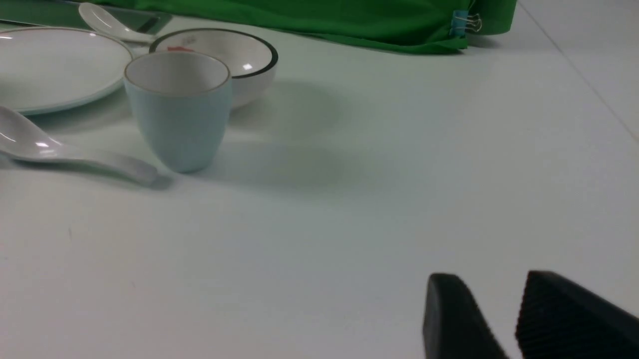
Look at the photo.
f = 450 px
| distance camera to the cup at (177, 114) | 12.1 inches |
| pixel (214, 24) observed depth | 23.9 inches |
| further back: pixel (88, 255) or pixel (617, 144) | Pixel (617, 144) |
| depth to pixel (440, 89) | 20.6 inches |
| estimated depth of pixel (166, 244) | 11.4 inches |
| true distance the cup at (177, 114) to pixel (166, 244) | 3.4 inches |
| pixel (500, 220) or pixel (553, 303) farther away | Pixel (500, 220) |
